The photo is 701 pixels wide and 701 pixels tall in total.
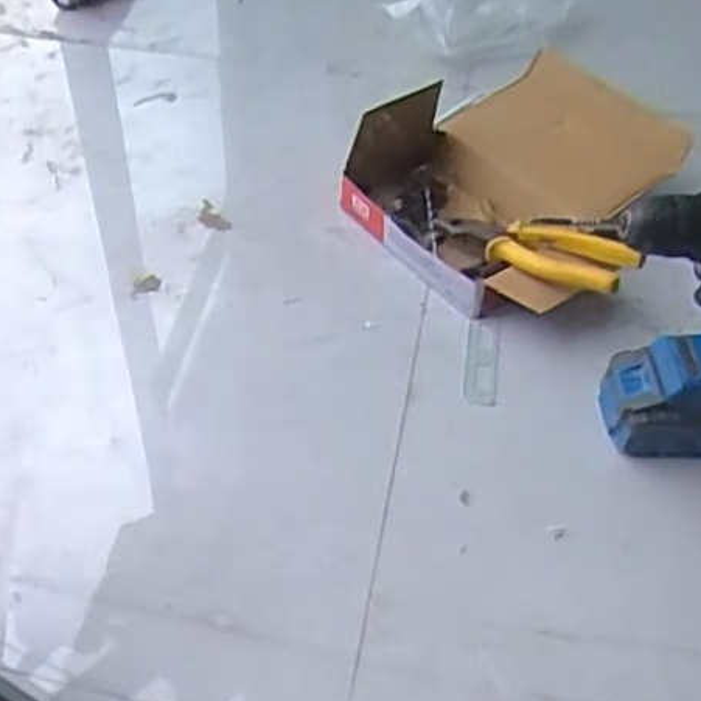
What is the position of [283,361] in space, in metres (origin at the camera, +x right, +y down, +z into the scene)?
(-0.062, 0.011, 0.793)

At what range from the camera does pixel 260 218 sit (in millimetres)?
922

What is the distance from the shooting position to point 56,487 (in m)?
0.67

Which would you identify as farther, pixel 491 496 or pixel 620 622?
pixel 491 496

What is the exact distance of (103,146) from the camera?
970mm

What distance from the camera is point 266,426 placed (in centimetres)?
74.2

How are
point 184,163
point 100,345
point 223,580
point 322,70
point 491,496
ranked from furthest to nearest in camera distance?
point 322,70
point 184,163
point 100,345
point 491,496
point 223,580

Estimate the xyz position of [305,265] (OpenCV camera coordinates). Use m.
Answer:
(-0.046, -0.083, 0.877)

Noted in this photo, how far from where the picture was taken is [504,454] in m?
0.75

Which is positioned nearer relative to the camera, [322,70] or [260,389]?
[260,389]

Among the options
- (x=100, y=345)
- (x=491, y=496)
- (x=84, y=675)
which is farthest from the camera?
(x=100, y=345)

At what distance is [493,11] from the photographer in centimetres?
114.4

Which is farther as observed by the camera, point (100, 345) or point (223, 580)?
point (100, 345)

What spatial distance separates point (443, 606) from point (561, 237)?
384mm

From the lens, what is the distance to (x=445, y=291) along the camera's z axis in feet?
2.79

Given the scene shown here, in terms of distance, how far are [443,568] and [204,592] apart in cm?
18.3

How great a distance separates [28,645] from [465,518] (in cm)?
34.6

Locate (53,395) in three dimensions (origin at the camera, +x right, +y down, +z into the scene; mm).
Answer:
(-263, 39, 749)

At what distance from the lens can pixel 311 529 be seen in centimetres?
67.8

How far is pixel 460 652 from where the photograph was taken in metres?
0.62

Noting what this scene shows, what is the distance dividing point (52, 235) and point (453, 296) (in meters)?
0.40

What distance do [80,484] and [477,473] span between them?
12.83 inches

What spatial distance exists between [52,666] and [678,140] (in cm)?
78.0
